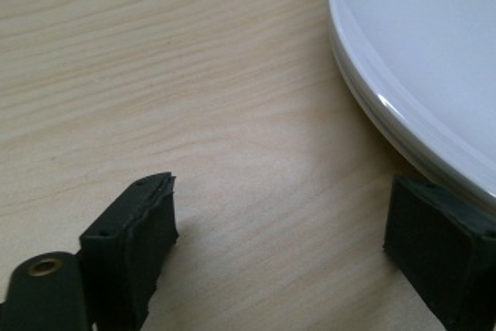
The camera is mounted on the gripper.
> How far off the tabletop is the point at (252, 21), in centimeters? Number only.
0.0
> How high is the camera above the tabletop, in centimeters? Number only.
10.3
